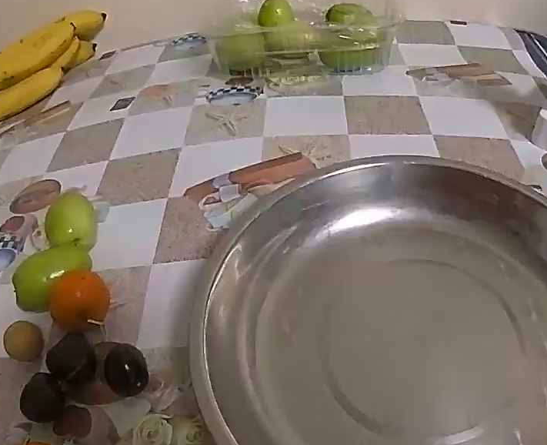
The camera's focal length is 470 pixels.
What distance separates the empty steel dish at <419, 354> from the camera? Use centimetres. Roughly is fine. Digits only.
23
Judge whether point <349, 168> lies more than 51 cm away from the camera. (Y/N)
N
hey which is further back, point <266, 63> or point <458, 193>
point <266, 63>
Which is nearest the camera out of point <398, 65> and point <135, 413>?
point <135, 413>
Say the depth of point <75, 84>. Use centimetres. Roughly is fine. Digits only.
53
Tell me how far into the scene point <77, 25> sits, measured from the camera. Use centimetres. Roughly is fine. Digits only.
53
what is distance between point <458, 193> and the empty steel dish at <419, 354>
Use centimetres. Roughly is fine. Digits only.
11
